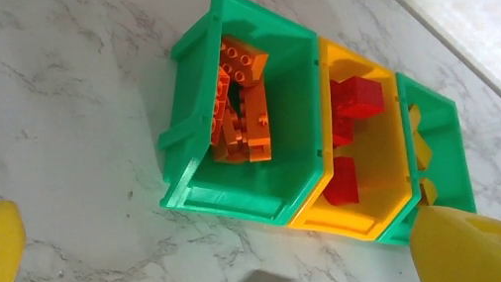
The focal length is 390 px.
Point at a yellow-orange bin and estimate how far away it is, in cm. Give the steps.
Position in the image: (377, 146)
Endpoints: (345, 235), (374, 62)
Size in the image = √((374 − 345)² + (235 − 62)²) = 175 px
Physical size ≈ 18.1 cm
Distance = focal length × physical size / size in the image = 390 × 18.1 / 175 = 40.3 cm
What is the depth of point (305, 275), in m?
0.377
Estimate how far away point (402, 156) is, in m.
0.389
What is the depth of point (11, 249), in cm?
9.0
